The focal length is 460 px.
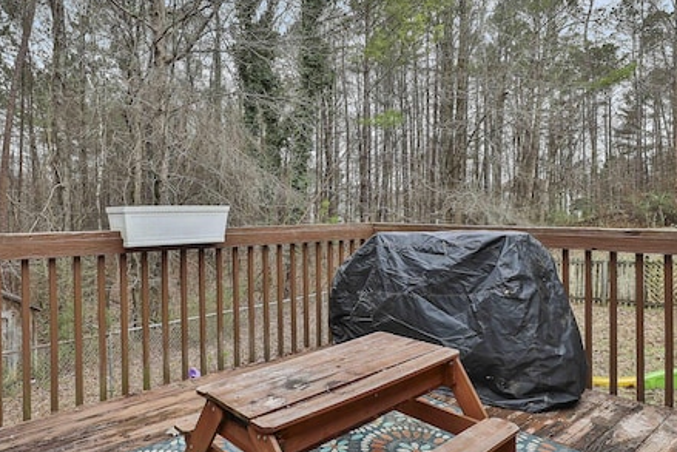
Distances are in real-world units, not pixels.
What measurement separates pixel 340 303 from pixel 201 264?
2.67 feet

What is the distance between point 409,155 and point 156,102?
232 inches

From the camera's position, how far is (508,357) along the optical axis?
2189mm

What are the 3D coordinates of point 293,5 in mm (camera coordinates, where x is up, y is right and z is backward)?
(3284, -683, -6755)

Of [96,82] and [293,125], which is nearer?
[96,82]

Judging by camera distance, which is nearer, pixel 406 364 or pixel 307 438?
pixel 307 438

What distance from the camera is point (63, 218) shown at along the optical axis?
222 inches

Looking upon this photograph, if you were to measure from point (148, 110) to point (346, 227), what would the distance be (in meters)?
3.19

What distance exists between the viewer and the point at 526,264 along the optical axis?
7.41 feet

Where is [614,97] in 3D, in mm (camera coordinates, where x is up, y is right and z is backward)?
(2979, 6319, -11300)

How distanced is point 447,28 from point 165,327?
771cm

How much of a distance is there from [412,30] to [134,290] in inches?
232

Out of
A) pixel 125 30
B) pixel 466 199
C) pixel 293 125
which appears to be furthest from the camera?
pixel 466 199

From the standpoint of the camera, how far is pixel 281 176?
22.4ft

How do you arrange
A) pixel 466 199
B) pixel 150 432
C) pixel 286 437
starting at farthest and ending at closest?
pixel 466 199 → pixel 150 432 → pixel 286 437

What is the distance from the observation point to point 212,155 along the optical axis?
5475mm

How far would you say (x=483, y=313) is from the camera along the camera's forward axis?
2223 mm

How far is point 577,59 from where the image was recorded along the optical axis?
895 cm

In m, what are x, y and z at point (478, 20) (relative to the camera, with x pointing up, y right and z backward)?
(3.71, 2.49, -8.52)

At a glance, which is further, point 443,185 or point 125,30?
point 443,185

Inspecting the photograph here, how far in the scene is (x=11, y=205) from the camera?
5577mm

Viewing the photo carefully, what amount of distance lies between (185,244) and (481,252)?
4.77 feet

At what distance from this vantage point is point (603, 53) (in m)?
9.41
